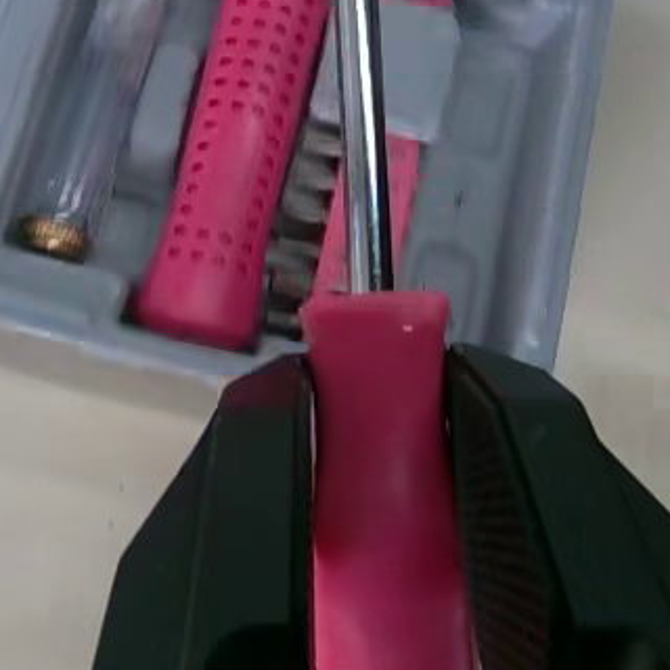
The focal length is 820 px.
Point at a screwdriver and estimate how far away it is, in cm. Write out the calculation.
Pixel: (93, 120)
Edge pixels: (92, 20), (156, 41)
Apparent size = √((156 - 92)² + (41 - 20)²) = 67 px
True size ≈ 1.4 cm
Distance from the camera = focal length · true size / apparent size = 820 · 1.4 / 67 = 17.1 cm
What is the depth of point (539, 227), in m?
0.17
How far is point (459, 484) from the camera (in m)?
0.09
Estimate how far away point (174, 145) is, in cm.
17.4
